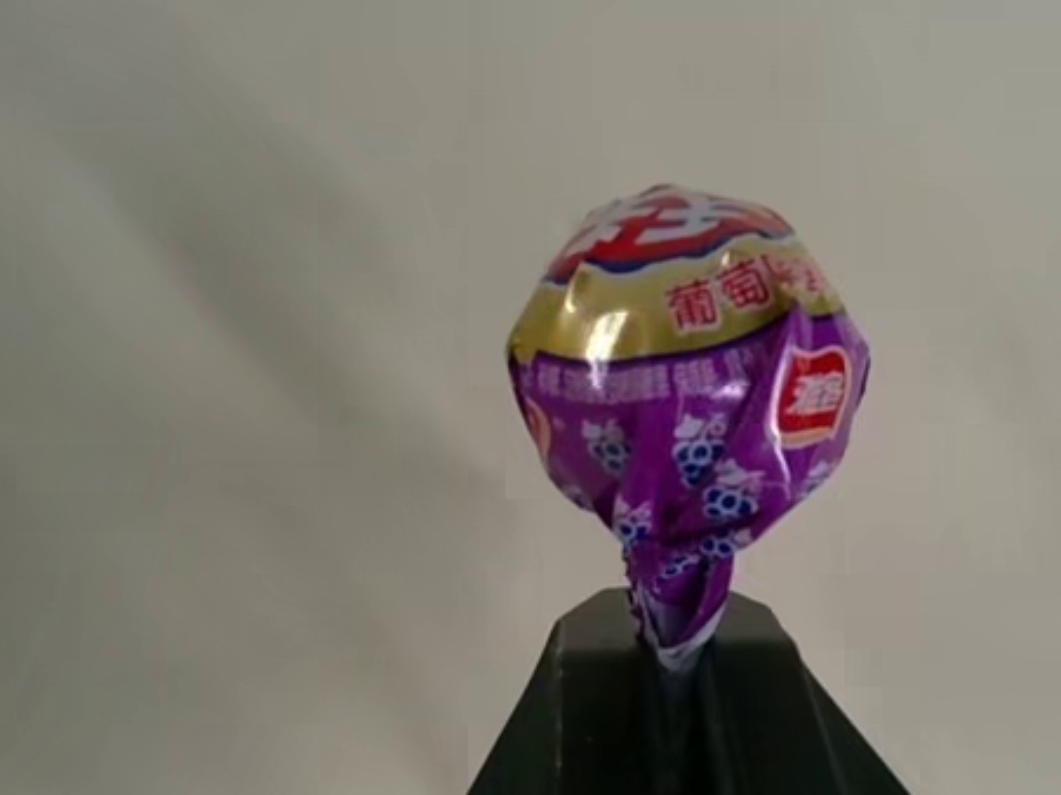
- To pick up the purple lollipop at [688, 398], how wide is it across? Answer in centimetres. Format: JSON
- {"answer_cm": 2.7}
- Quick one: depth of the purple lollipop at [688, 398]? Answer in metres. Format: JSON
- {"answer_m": 0.070}
